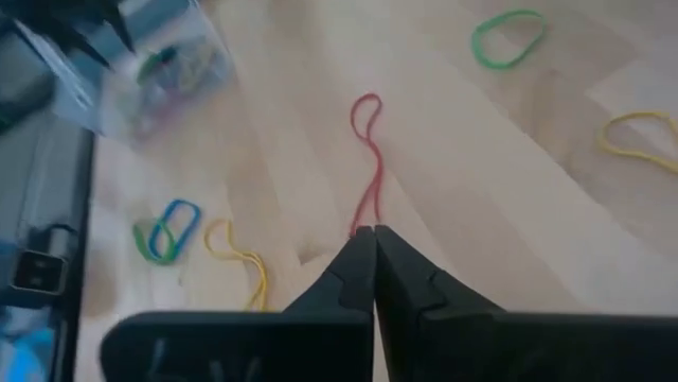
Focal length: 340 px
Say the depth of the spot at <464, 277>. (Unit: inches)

8.3 inches

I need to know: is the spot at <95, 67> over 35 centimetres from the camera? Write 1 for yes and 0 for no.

1

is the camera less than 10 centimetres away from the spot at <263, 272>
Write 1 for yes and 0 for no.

0

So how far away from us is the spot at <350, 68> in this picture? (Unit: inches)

13.6 inches

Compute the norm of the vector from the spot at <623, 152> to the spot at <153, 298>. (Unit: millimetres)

369 millimetres

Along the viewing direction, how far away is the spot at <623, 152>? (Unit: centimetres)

20.6 centimetres

